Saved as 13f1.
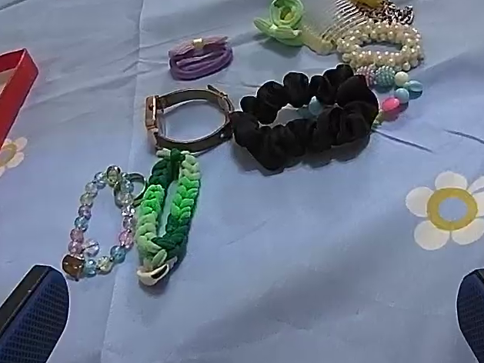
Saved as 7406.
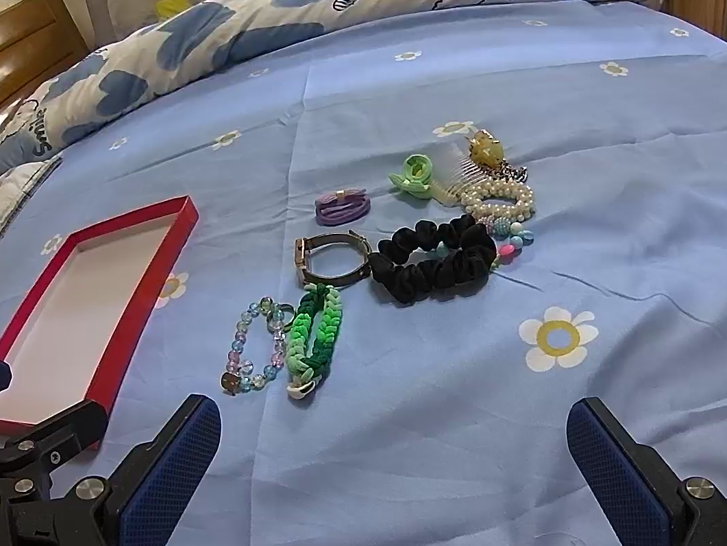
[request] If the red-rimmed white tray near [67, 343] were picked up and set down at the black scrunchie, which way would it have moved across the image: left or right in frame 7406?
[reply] right
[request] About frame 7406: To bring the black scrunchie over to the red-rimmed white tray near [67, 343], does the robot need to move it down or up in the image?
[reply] down
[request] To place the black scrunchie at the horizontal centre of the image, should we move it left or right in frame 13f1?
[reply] left
